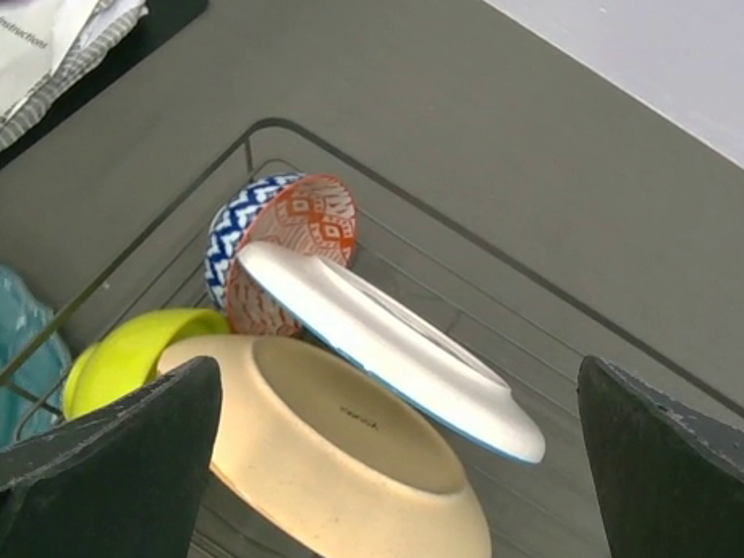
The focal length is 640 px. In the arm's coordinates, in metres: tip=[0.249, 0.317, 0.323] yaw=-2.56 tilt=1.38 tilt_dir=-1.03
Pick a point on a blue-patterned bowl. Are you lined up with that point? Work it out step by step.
Blue-patterned bowl: at (241, 222)
Where the gripper would land if lowered vertically: (327, 482)
Error right in the image: about -0.053 m
Error up in the image: about 0.146 m
Image right, in the arm's axes = (cos(yaw), sin(yaw)) = (cos(-2.56), sin(-2.56)) = (-0.836, -0.549)
Image up, in the arm's axes = (-sin(yaw), cos(yaw)) = (0.549, -0.836)
Move = error right * image right + error up * image up = -0.053 * (-0.836, -0.549) + 0.146 * (0.549, -0.836) = (0.124, -0.093) m
Target = tip + move = (0.249, 0.317) + (0.124, -0.093) = (0.373, 0.224) m
Length of the move = sqrt(0.124^2 + (-0.093)^2) = 0.155 m
Lined up (within 0.02 m)? 0.155 >= 0.02, so no
